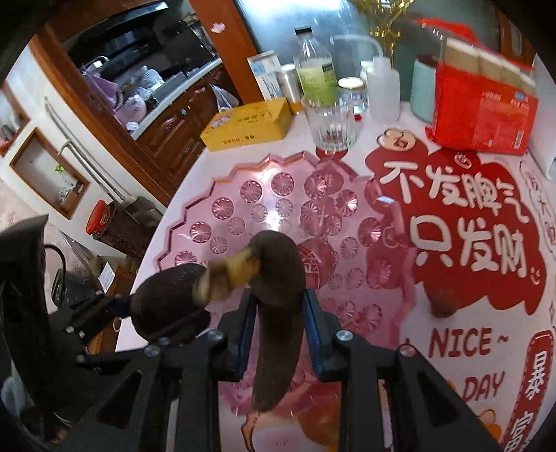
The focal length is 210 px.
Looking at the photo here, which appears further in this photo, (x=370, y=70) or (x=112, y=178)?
(x=112, y=178)

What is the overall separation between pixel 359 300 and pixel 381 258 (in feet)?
0.143

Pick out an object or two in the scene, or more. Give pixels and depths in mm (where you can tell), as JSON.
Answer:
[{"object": "avocado", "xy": [167, 299], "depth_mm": 141}, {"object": "blackened banana", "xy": [275, 313], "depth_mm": 119}, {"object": "yellowish stem", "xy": [226, 278]}]

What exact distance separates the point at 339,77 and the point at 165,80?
138.5 centimetres

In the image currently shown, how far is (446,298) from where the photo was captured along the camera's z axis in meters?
0.156

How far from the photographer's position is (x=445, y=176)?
239mm

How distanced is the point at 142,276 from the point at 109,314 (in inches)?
8.80

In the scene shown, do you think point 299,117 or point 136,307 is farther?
point 299,117

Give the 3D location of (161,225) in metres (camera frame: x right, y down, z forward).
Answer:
(-0.233, -0.028, 0.375)

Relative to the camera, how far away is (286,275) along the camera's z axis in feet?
0.374

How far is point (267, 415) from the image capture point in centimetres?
17.4

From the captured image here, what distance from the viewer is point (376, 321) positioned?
0.486 feet

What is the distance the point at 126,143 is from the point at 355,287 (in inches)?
44.00

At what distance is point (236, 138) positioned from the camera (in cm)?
39.2

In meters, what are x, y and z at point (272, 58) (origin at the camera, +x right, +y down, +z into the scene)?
(-0.014, -0.404, 0.347)

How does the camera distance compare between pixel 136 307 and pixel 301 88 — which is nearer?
pixel 136 307

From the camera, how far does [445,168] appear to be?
0.802ft

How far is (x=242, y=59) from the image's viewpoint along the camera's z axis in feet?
1.181
